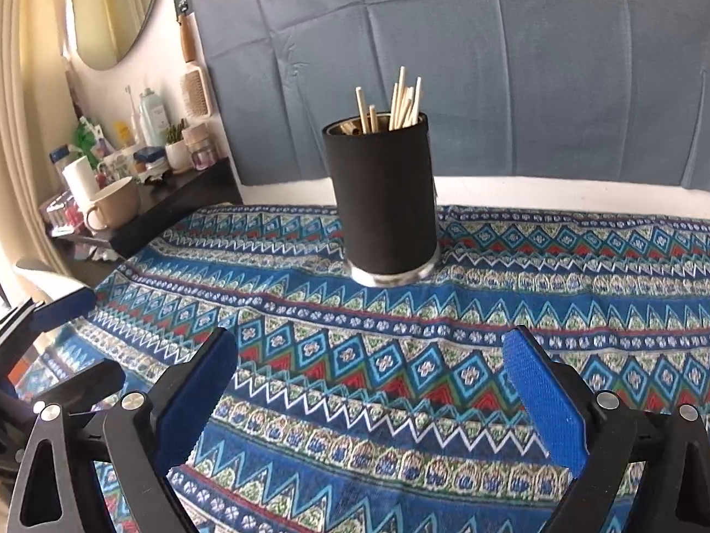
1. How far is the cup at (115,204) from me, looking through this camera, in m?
0.471 m or so.
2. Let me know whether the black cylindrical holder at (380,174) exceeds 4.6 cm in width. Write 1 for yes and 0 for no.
1
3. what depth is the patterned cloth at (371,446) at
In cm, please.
It's roughly 20.8 cm from the lens.
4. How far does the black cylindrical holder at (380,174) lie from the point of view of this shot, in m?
Around 0.308 m.
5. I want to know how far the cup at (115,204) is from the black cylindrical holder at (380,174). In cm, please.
Around 48.1 cm.
